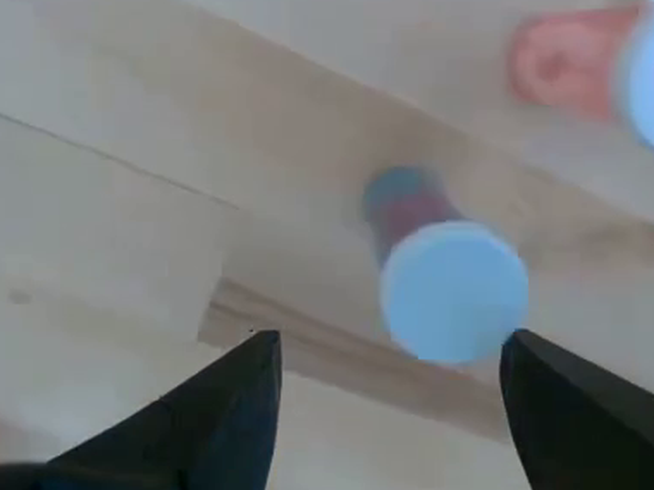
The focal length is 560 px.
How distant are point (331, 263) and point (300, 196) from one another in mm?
22

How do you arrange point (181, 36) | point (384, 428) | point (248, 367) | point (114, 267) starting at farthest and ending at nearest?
1. point (384, 428)
2. point (114, 267)
3. point (181, 36)
4. point (248, 367)

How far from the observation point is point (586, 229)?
0.534 ft

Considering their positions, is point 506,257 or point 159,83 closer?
point 506,257

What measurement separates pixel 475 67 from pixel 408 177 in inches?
1.32

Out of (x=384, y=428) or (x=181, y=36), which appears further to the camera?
(x=384, y=428)

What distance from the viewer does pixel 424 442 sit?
0.189 m

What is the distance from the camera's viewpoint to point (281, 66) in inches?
5.67

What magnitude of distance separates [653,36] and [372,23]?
0.234 ft

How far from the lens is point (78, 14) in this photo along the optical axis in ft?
0.454

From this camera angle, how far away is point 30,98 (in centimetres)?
14.5

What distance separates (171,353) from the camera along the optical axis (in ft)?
0.566

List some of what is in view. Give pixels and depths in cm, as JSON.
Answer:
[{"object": "white-capped bottle", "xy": [448, 282], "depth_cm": 9.8}]

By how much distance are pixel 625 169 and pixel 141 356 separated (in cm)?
15.4

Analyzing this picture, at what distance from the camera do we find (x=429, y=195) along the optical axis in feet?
0.470

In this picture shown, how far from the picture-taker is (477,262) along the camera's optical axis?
97mm

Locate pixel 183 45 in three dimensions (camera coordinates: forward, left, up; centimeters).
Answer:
(14.2, 3.6, 5.0)

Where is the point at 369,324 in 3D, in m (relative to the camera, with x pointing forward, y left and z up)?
(0.172, -0.013, -0.024)
